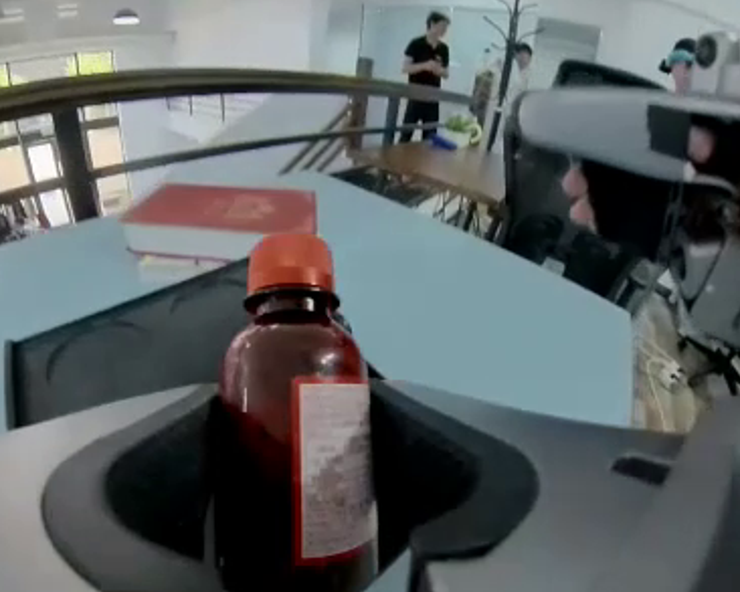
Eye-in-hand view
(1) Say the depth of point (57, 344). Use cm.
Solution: 16.5
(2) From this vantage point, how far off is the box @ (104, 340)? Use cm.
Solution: 18.5
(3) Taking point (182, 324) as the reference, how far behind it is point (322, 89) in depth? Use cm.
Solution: 72.4
